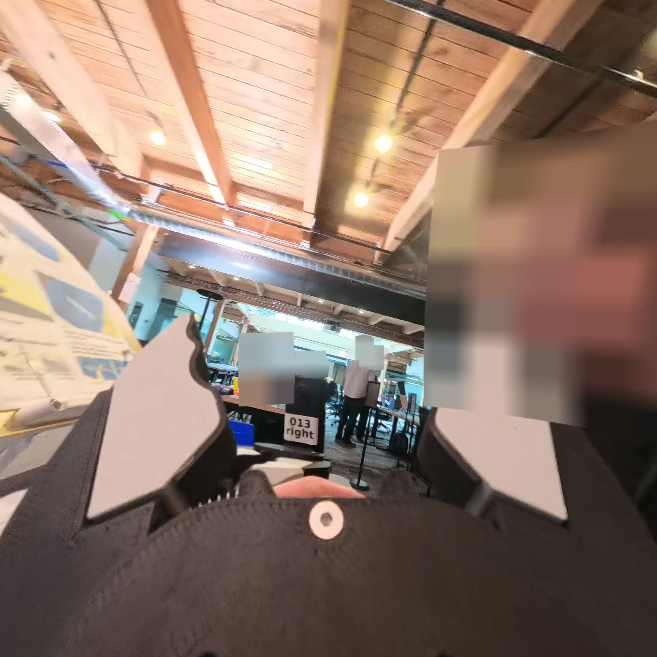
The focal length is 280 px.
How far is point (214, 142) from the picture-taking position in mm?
3125

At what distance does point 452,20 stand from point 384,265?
335.4cm

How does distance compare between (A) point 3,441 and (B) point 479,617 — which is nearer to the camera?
(B) point 479,617

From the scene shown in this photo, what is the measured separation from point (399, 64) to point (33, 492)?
9.637 feet

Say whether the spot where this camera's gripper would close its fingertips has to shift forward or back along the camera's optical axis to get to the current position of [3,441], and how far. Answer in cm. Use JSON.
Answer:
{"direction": "forward", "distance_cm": 12.0}

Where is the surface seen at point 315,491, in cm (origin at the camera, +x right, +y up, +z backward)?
(-0.9, -10.9, -18.4)

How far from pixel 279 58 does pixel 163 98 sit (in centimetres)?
149.2

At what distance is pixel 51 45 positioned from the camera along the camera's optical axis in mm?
2410

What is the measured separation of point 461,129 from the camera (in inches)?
91.63

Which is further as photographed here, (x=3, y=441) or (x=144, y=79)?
(x=144, y=79)

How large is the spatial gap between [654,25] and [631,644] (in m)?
3.058

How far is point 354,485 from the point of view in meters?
2.977

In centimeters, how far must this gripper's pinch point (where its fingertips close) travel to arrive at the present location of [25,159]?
646.0

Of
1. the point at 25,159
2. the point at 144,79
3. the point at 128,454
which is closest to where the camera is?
the point at 128,454

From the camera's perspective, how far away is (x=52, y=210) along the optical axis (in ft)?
16.110

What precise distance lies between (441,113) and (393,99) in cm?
42.6

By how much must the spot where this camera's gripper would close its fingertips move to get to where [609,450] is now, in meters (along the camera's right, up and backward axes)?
(0.285, -0.134, -0.137)

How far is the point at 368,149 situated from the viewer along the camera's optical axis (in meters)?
2.891

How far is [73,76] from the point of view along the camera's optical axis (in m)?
2.662

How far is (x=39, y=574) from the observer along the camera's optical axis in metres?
0.046

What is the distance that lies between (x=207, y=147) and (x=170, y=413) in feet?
12.478

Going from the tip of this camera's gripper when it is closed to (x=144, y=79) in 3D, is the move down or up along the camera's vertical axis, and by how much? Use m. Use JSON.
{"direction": "up", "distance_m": 2.441}

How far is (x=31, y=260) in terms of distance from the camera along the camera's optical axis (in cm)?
36.2

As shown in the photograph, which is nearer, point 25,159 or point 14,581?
point 14,581

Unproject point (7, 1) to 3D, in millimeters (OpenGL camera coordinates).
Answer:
(-2397, 2435, -2055)

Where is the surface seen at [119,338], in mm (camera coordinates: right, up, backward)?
(-348, -17, -459)

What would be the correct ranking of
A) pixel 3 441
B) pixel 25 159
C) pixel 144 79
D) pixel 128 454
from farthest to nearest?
pixel 25 159 > pixel 144 79 > pixel 3 441 > pixel 128 454
